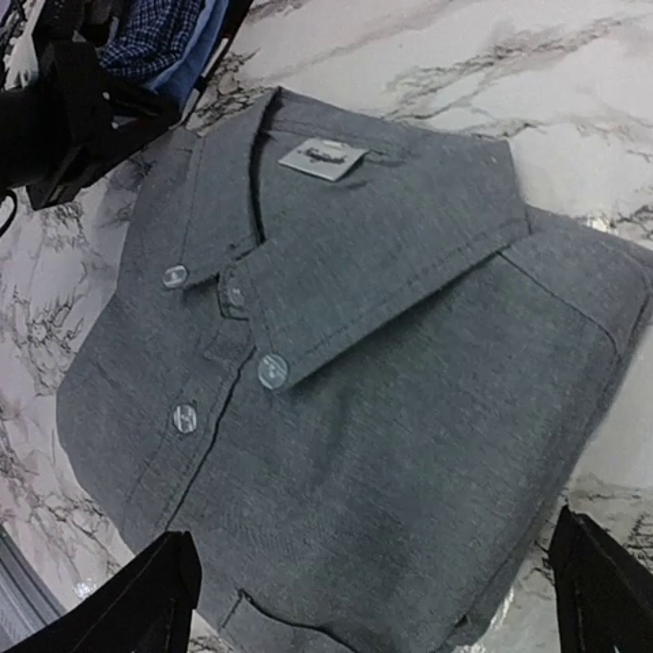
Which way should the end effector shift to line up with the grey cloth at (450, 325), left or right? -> Right.
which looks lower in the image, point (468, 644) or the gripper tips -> Point (468, 644).
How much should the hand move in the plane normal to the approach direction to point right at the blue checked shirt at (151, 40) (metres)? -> 0.137 m left / 0.146 m up.
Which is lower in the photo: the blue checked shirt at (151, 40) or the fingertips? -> The fingertips.
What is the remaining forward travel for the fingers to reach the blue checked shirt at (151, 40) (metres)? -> 0.245 m.
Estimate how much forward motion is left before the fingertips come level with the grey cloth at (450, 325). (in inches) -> 2.7 in.
